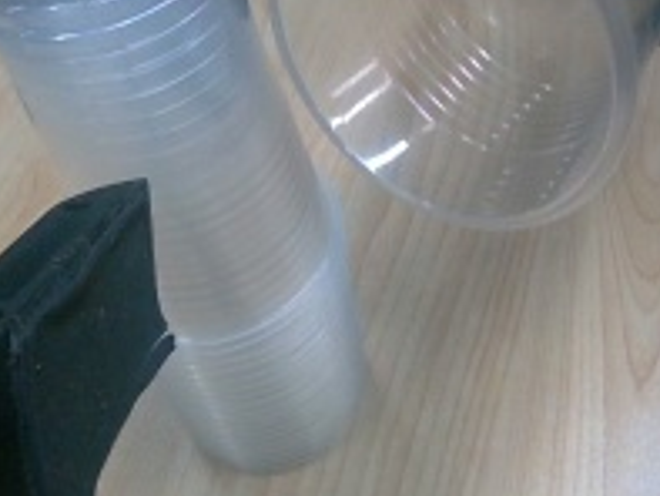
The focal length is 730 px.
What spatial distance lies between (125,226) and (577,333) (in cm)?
22.2

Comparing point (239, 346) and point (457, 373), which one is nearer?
point (239, 346)

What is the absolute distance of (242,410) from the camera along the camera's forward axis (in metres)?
0.22

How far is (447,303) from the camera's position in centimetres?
29.0

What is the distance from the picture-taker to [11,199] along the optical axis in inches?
14.13

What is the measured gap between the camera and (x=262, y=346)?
0.645 feet

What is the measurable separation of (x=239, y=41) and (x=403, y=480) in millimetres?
164

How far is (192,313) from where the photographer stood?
7.23 inches

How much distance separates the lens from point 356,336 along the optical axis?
0.809ft

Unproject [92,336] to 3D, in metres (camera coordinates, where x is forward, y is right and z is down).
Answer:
(0.081, -0.026, 0.010)

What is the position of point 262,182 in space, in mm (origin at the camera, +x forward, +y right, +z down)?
(168, -15, -15)

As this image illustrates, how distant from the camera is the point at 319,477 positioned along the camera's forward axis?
0.838 feet

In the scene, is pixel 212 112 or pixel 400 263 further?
pixel 400 263

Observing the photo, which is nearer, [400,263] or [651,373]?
[651,373]

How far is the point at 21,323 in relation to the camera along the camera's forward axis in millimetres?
68

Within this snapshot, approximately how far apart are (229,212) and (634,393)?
0.17 meters

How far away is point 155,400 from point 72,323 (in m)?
0.22

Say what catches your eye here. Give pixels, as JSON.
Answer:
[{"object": "single cup", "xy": [484, 21]}]
